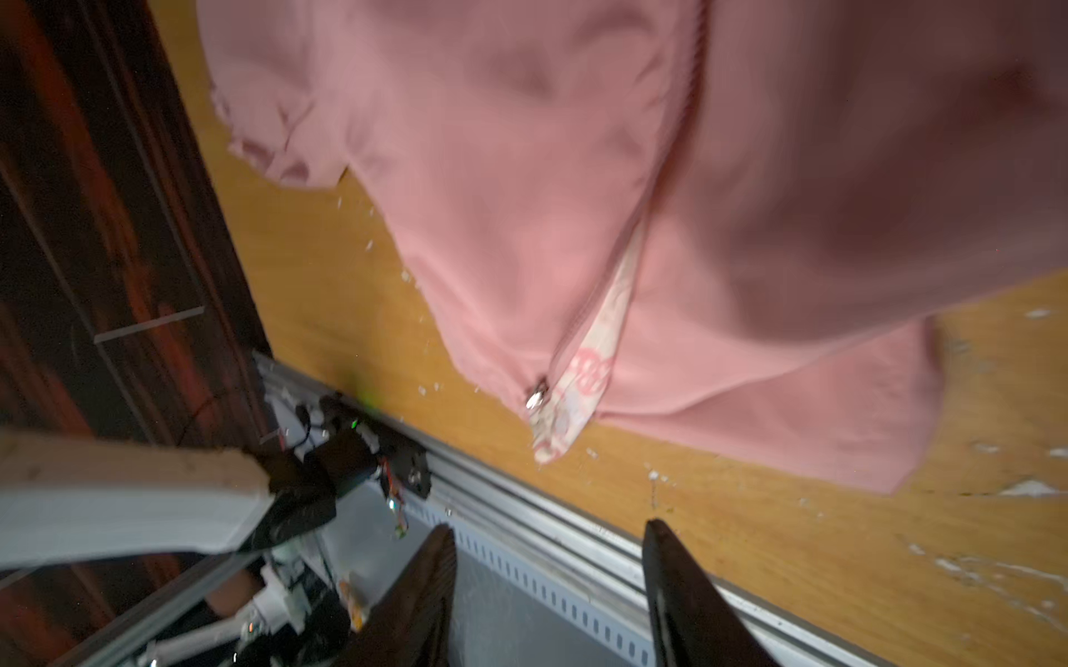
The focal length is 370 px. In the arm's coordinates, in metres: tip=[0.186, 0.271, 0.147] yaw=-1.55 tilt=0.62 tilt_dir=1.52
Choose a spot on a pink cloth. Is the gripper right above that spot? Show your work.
Pink cloth: at (758, 369)
Spot straight below the gripper: (661, 379)
Offset right in the image ≈ 0.033 m
Offset up in the image ≈ 0.016 m
Image right, in the arm's axes = (cos(yaw), sin(yaw)) = (cos(-1.55), sin(-1.55)) = (0.021, -1.000)
Image up, in the arm's axes = (-sin(yaw), cos(yaw)) = (1.000, 0.021)
Move = offset right · image right + offset up · image up = 0.033 · (0.021, -1.000) + 0.016 · (1.000, 0.021) = (0.017, -0.033) m
Goal = tip + move = (0.186, 0.271) + (0.017, -0.033) = (0.203, 0.238) m
Length of the move = √(0.017² + (-0.033)²) = 0.037 m
Lined up (within 0.02 m)? 0.037 ≥ 0.02, so no
